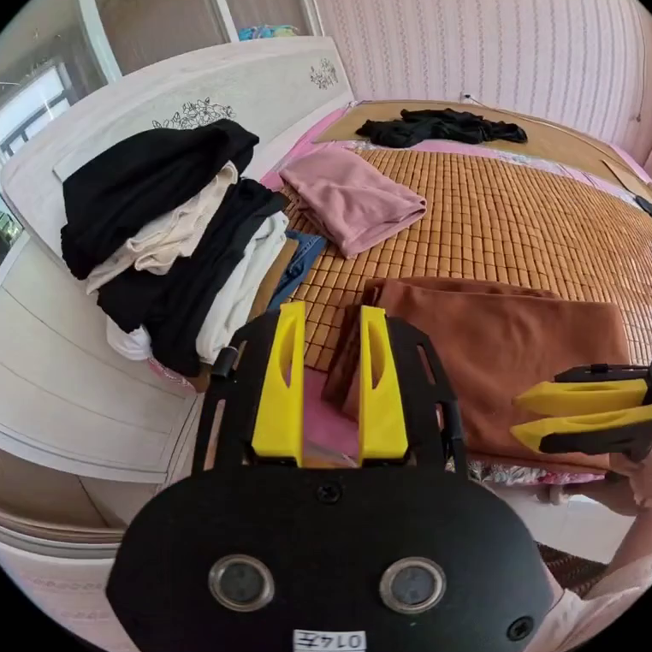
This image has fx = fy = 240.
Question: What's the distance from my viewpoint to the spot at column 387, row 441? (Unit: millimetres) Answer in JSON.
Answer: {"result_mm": 65}

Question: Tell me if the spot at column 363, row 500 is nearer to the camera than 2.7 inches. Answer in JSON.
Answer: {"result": true}

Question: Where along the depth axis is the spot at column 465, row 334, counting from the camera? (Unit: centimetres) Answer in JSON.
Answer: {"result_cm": 33.0}

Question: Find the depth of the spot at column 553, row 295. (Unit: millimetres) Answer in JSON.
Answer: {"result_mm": 295}

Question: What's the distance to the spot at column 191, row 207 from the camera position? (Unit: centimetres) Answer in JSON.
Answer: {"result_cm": 25.6}

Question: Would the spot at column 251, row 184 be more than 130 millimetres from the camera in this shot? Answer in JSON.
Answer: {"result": true}

